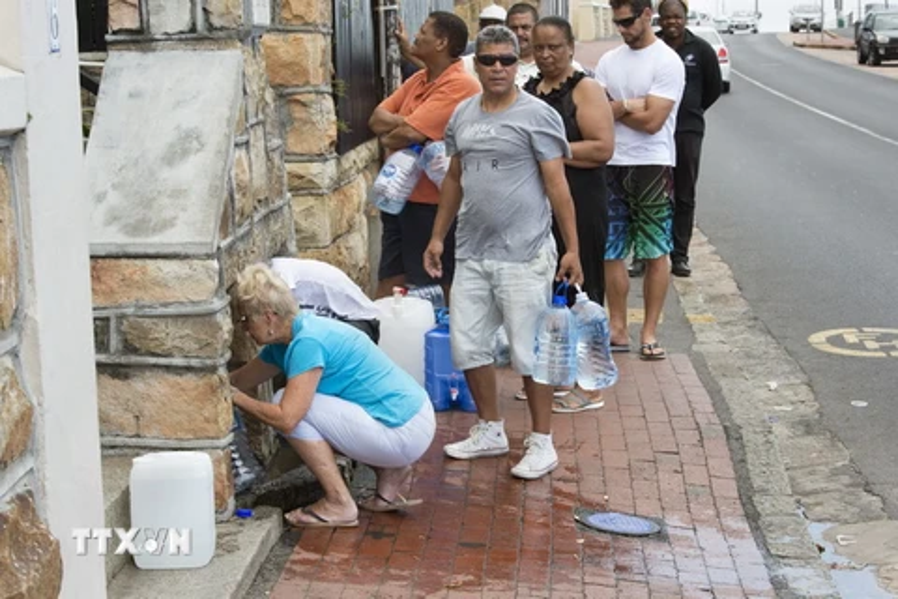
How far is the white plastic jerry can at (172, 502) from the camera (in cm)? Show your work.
Edges: (173, 450), (172, 569)
Real size ≈ 38.8 cm
Size in the image = sqrt((173 - 172)^2 + (569 - 450)^2) = 119 px
Focal length ≈ 1520 px
Distance = focal length * real size / size in the image = 1520 * 38.8 / 119 = 495.6 cm
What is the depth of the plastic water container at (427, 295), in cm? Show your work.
Edges: (407, 294), (444, 294)
Real size ≈ 19.8 cm
Size in the image = 444 - 407 = 37 px
Distance = focal length * real size / size in the image = 1520 * 19.8 / 37 = 813.4 cm
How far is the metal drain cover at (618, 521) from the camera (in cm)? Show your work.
Edges: (574, 516), (662, 530)
Real size ≈ 34.7 cm
Size in the image = sqrt((662 - 574)^2 + (530 - 516)^2) = 89 px
Distance = focal length * real size / size in the image = 1520 * 34.7 / 89 = 592.6 cm
